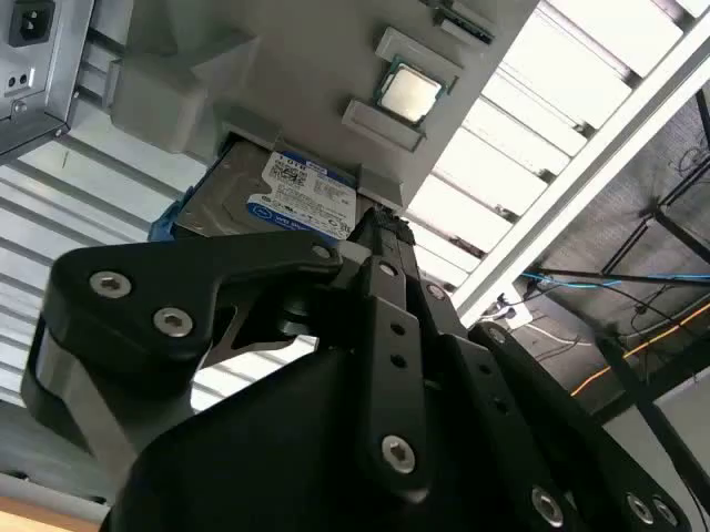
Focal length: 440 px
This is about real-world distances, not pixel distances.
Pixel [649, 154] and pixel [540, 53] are 111.0 cm apart.
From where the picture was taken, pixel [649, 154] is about 115.8 cm away.
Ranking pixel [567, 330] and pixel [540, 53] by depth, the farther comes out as pixel [567, 330].
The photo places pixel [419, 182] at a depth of 32.6 cm.
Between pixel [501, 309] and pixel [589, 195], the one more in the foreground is pixel [589, 195].
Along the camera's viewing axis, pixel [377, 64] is 28.1 cm out.
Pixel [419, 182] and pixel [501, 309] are 118.6 cm apart.
